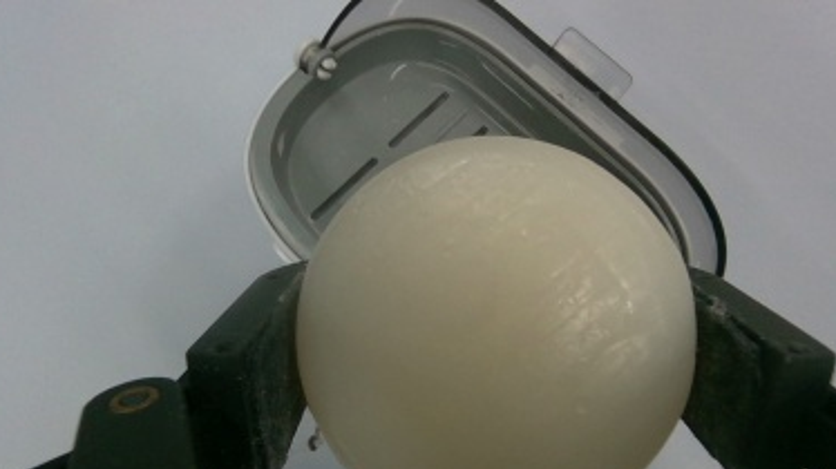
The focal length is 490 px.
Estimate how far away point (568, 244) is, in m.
0.072
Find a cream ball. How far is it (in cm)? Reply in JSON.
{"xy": [495, 320], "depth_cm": 7.2}
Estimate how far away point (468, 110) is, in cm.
15.0
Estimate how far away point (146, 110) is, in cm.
19.2
